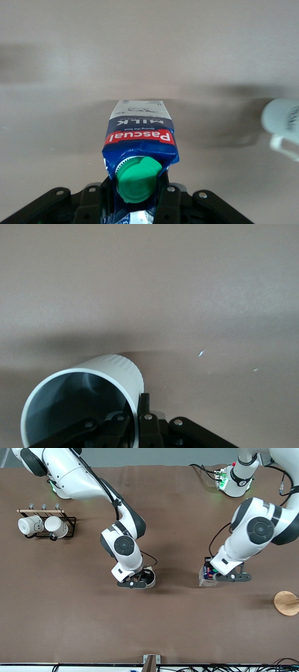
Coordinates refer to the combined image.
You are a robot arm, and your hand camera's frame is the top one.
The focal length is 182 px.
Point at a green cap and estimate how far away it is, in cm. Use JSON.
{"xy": [136, 180], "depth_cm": 12.0}
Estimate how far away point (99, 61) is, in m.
0.357
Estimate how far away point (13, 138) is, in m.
0.382
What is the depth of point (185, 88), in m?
0.372
